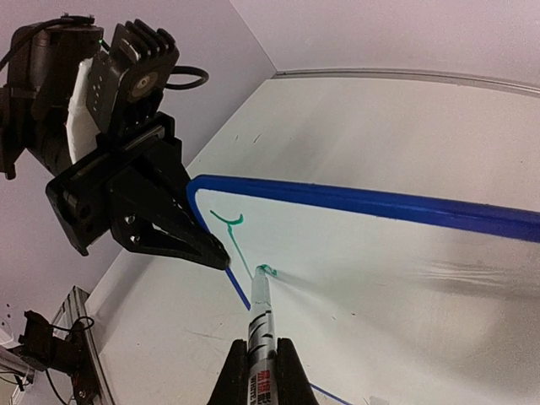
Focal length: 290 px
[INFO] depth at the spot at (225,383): 6.7 centimetres
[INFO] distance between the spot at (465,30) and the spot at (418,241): 44.1 centimetres
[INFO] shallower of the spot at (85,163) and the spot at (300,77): The spot at (85,163)
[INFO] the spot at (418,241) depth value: 7.2 centimetres
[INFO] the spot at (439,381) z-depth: 10.7 centimetres
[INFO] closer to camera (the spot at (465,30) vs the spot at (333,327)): The spot at (333,327)
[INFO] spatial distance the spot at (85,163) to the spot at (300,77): 56.4 centimetres
